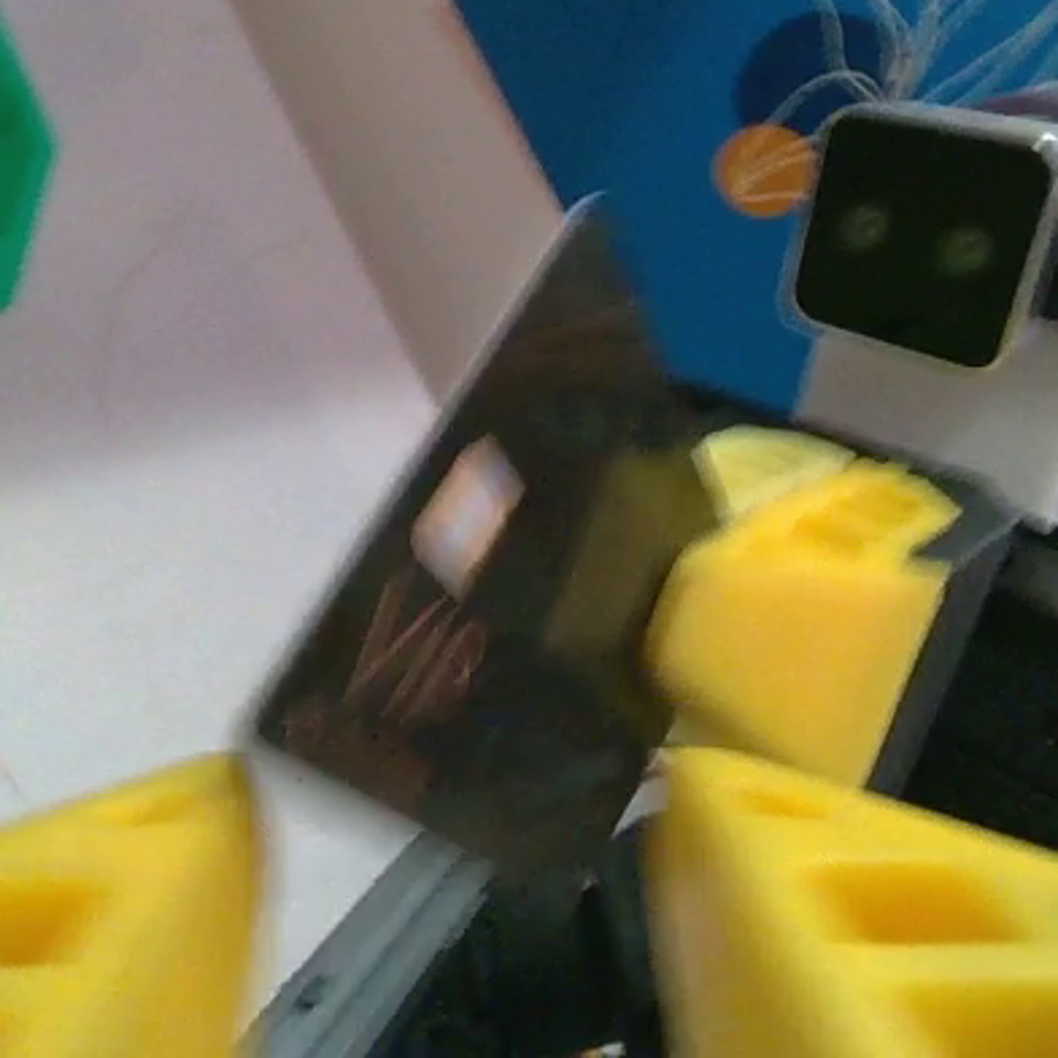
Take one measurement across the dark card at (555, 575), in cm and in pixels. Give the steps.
Physical size ≈ 5.1 cm
Edges: (406, 814), (671, 391)
Size in the image = sqrt((671 - 406)^2 + (814 - 391)^2) = 499 px
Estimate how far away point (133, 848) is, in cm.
7.3
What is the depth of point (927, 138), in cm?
18.5
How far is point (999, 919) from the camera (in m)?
0.06
